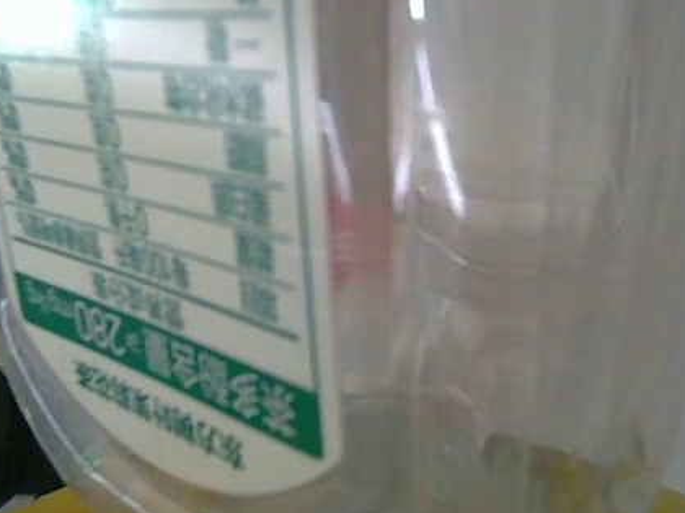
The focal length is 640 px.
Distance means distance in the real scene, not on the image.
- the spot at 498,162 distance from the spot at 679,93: 0.05 metres
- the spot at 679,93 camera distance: 0.17 metres
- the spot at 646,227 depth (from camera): 0.17 metres
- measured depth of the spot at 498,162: 0.18 metres
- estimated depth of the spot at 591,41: 0.17 metres
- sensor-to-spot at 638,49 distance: 0.17 metres
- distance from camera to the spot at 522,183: 0.18 metres
